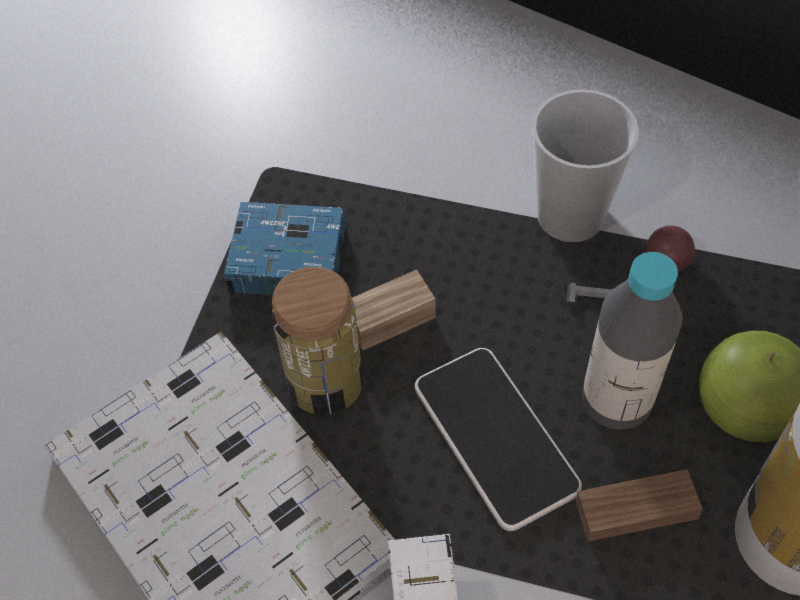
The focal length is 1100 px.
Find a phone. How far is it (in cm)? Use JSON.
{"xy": [497, 439], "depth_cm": 83.9}
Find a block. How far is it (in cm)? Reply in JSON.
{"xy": [638, 505], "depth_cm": 79.6}
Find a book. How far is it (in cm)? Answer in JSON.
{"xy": [220, 489], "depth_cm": 80.7}
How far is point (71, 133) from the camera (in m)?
1.036
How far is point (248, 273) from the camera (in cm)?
90.7
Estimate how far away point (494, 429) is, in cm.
84.4
